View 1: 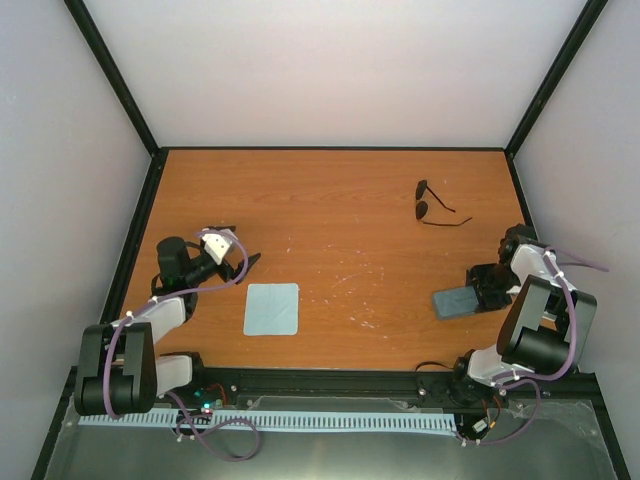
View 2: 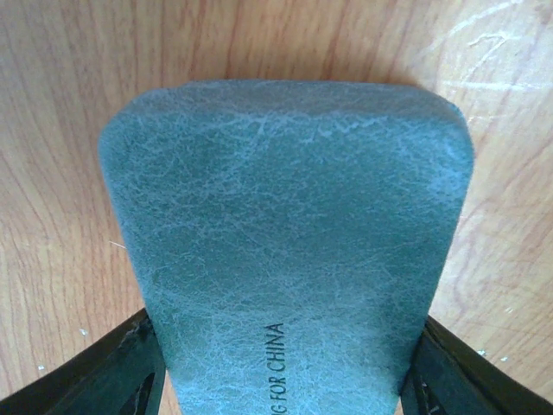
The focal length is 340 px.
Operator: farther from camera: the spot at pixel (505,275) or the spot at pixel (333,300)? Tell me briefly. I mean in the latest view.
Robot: The spot at pixel (505,275) lies farther out.
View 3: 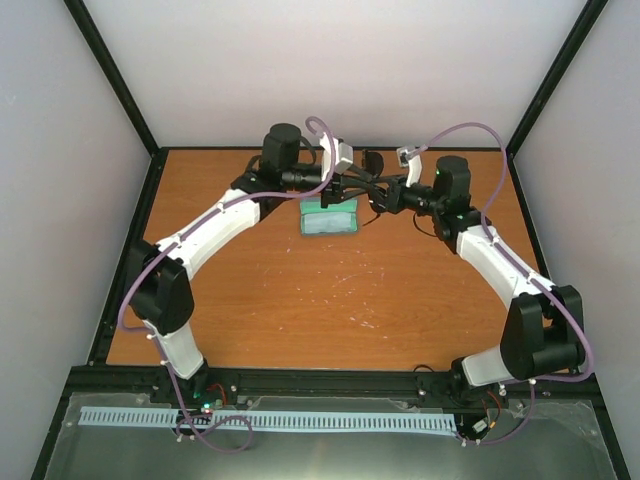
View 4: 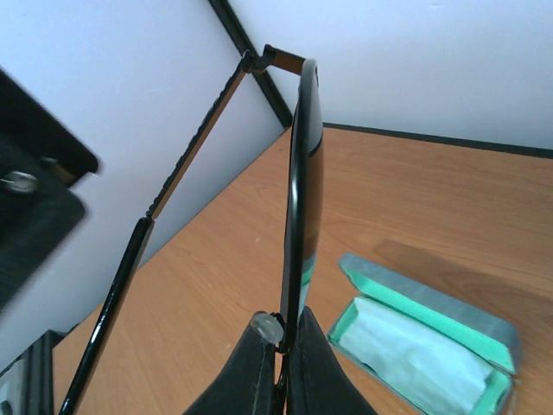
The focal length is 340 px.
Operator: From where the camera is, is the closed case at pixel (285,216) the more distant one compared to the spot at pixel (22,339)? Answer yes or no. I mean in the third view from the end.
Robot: no
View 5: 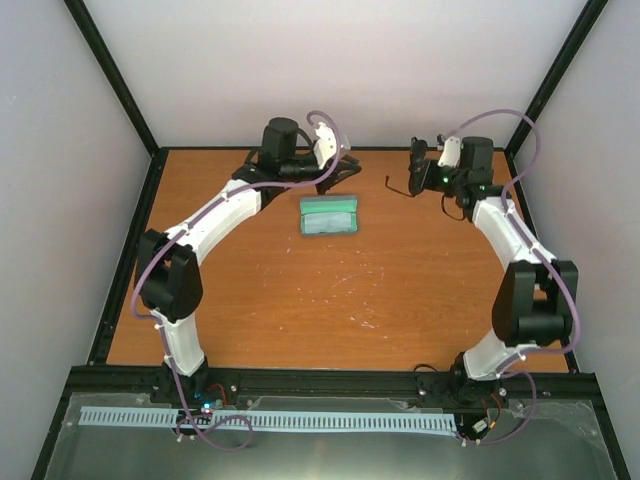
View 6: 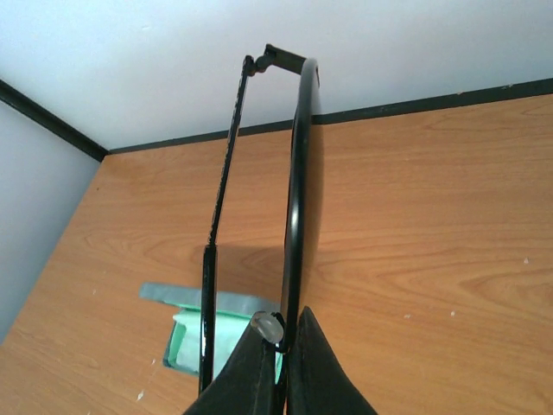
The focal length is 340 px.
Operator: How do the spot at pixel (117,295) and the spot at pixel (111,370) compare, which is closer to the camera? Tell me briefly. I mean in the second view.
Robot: Going with the spot at pixel (111,370).
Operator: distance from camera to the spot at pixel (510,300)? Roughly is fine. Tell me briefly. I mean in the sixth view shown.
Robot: 0.25 meters from the camera.
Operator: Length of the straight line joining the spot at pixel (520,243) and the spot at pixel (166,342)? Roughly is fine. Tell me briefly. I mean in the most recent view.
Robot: They're about 0.39 meters apart.
